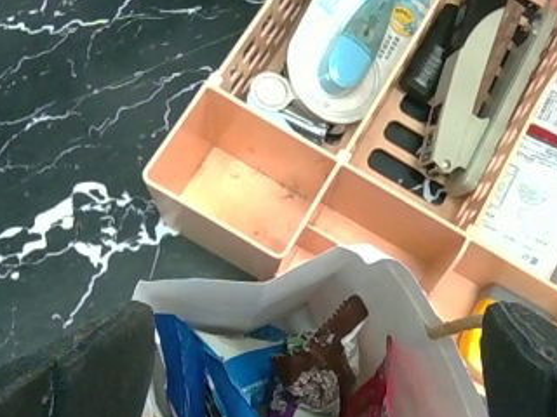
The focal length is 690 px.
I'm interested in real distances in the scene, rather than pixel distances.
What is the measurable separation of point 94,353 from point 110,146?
35.2 centimetres

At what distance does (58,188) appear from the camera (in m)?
0.442

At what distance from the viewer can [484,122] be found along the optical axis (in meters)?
0.433

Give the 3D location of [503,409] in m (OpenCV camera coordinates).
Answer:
(0.043, 0.039, 0.126)

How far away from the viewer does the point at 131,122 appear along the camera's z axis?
45.7 centimetres

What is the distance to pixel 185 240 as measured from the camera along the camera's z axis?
43.7cm

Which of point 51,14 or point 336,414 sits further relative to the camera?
point 51,14

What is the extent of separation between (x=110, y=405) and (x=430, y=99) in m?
0.380

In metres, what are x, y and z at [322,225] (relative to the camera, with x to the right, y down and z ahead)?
(0.029, 0.011, 0.432)

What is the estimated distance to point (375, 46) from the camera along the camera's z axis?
0.438 metres

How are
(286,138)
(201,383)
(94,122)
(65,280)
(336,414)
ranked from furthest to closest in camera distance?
1. (94,122)
2. (65,280)
3. (286,138)
4. (336,414)
5. (201,383)

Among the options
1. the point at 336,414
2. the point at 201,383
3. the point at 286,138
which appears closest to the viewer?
the point at 201,383

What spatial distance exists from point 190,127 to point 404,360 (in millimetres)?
180

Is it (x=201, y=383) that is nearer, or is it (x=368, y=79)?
(x=201, y=383)

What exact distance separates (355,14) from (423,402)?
26.6 centimetres

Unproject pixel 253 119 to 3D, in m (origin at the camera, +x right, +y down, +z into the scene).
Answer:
(-0.013, -0.048, 0.377)

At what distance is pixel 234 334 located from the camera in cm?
35.6

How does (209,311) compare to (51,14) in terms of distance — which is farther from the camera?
(51,14)

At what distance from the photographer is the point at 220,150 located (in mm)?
450

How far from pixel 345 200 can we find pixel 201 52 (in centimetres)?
15.1

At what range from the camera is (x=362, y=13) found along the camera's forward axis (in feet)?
1.441

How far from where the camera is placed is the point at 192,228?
1.316 feet

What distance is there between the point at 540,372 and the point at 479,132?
13.69 inches
